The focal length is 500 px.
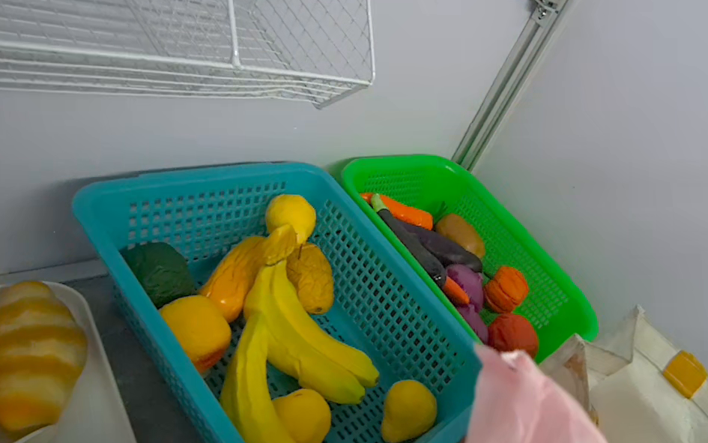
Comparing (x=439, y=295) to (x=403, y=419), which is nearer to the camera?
(x=403, y=419)

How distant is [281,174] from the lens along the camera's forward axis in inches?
24.77

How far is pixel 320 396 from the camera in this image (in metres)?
0.49

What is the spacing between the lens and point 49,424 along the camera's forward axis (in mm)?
448

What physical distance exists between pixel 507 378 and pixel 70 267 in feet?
1.91

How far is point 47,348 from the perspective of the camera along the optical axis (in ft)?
1.54

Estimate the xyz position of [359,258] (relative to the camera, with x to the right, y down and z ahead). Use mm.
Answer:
(13, 42, 620)

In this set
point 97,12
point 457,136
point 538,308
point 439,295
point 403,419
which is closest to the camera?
point 97,12

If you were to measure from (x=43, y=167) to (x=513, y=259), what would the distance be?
56.9 centimetres

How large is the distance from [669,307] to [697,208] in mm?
143

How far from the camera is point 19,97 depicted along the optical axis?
478 mm

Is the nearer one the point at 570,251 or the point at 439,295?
the point at 439,295

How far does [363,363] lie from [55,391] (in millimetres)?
243

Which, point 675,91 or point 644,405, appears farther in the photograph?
point 675,91

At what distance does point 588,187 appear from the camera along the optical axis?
28.46 inches

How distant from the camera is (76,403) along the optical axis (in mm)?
475

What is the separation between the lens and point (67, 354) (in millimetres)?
474

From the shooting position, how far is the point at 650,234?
0.66m

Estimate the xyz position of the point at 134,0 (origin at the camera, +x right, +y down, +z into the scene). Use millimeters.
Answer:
(-161, -160, 463)

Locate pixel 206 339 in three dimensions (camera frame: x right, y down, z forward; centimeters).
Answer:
(-12.1, 9.8, 49.2)

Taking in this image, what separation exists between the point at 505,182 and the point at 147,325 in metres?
0.59

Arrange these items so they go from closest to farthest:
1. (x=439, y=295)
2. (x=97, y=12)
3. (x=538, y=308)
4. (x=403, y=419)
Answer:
1. (x=97, y=12)
2. (x=403, y=419)
3. (x=439, y=295)
4. (x=538, y=308)

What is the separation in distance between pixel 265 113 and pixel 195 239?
0.481 ft
